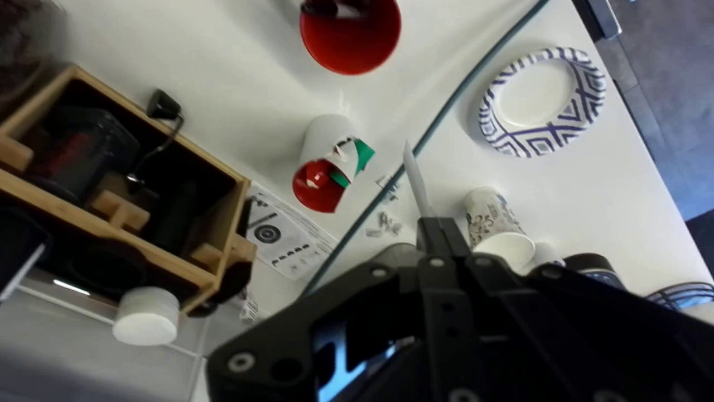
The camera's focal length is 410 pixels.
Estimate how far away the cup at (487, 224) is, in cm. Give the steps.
True size: about 13.3 cm
Edges: (468, 193), (517, 269)
Size in pixels = sqrt((517 - 468)^2 + (269 - 193)^2) = 90 px
Distance from the camera = focal length * true size / size in pixels = 410 * 13.3 / 90 = 60.6 cm
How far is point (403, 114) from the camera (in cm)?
54.5
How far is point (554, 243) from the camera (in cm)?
73.3
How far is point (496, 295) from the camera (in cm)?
10.5
